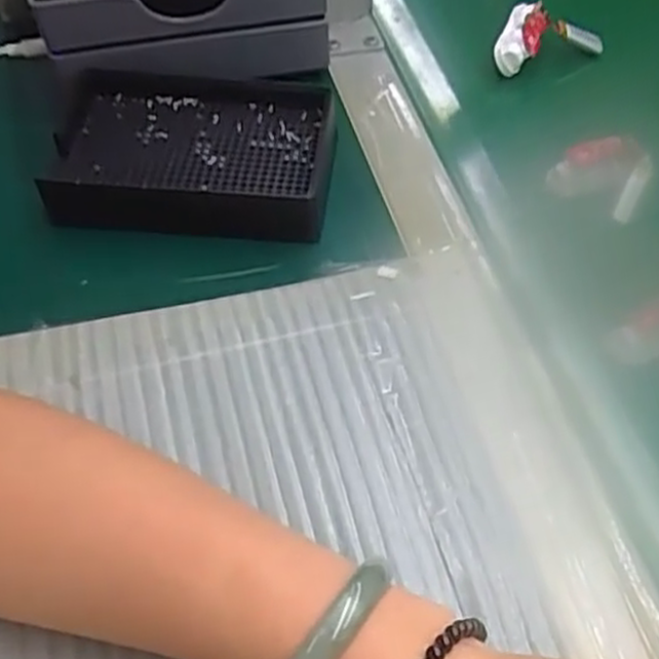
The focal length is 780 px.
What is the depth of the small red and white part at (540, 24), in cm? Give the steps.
Endpoints: (494, 65), (601, 39)
Actual span ≈ 7.0 cm
Apparent span = √((601 − 494)² + (65 − 39)²) = 110 px
Distance from the camera = focal length × actual span ÷ apparent span = 780 × 7.0 ÷ 110 = 49.6 cm
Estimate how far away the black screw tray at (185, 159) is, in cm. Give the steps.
Endpoints: (56, 144), (333, 164)
Actual span ≈ 14.8 cm
Apparent span = √((333 − 56)² + (164 − 144)²) = 278 px
Distance from the camera = focal length × actual span ÷ apparent span = 780 × 14.8 ÷ 278 = 41.5 cm
